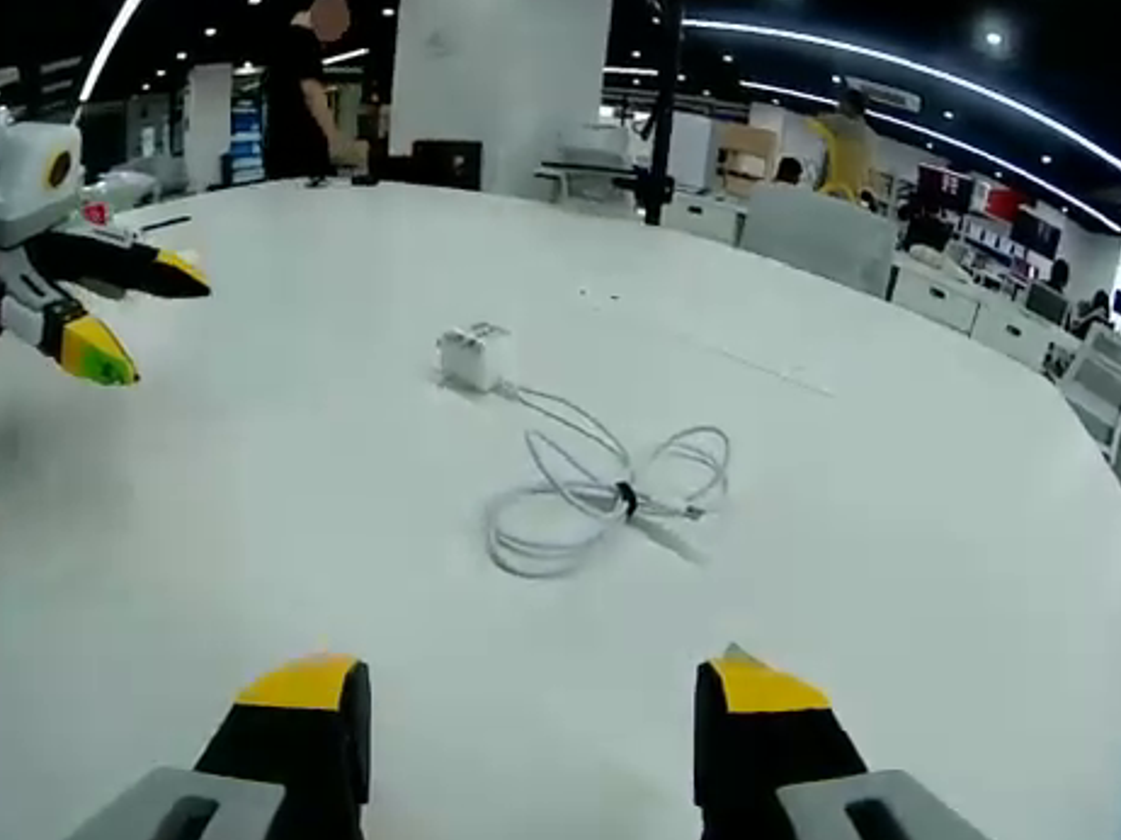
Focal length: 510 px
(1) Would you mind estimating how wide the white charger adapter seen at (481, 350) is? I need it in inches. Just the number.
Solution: 2.0
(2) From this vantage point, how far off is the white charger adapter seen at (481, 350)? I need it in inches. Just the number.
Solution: 12.5
